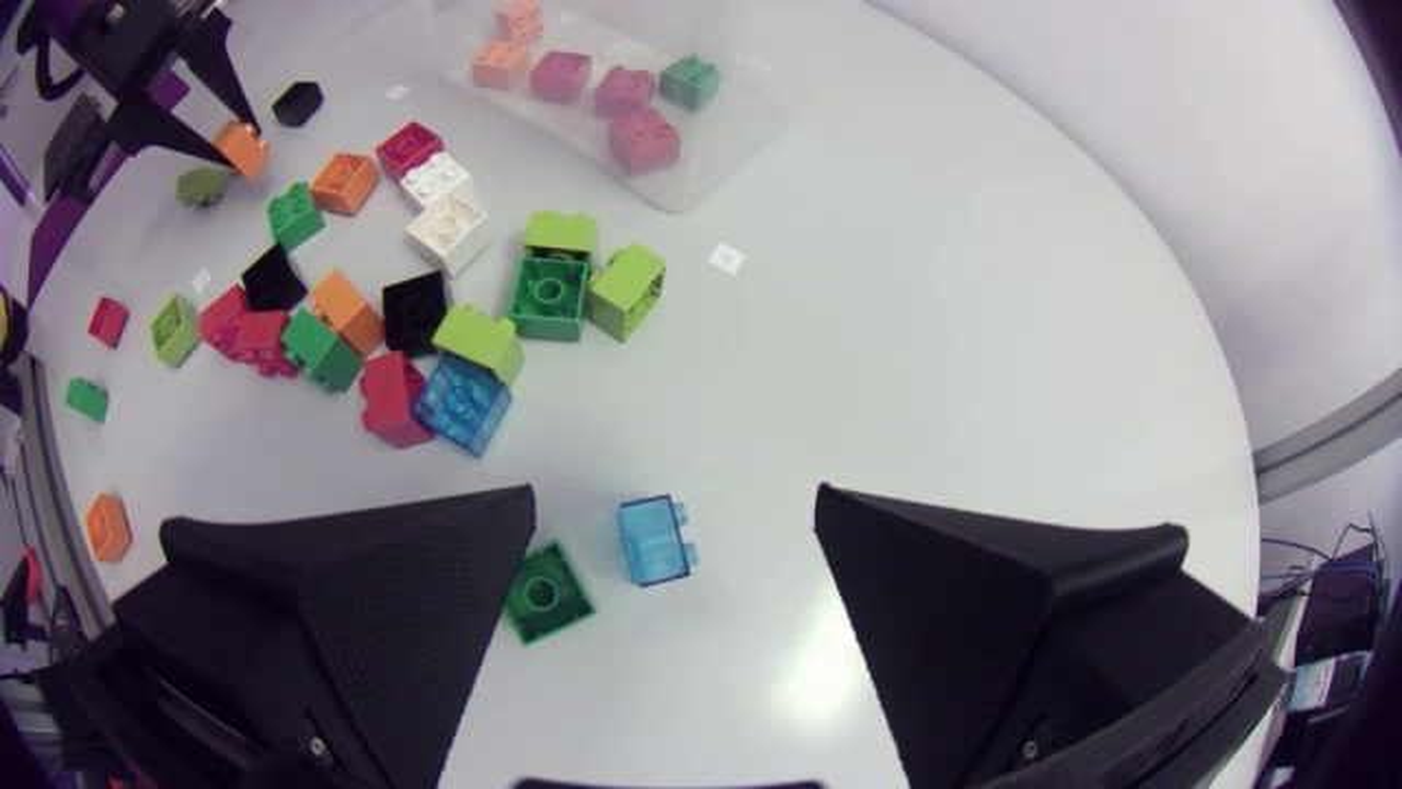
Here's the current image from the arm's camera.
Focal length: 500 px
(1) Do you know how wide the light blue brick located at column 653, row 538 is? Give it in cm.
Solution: 2.3
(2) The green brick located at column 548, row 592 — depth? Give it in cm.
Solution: 17.3
